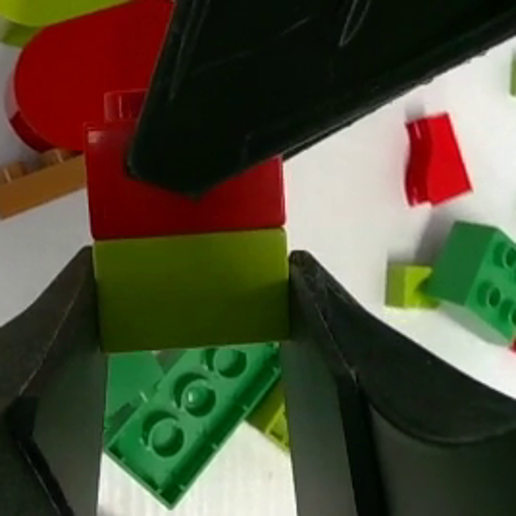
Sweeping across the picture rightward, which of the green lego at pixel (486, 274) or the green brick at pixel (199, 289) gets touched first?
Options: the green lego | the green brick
the green brick
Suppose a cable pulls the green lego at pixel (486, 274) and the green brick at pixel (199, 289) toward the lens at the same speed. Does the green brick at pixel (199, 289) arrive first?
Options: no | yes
yes
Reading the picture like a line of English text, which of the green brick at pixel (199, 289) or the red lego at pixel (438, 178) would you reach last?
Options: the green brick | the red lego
the red lego
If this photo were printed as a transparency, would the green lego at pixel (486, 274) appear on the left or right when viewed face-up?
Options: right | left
right
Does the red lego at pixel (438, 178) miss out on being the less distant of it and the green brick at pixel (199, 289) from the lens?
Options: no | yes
yes
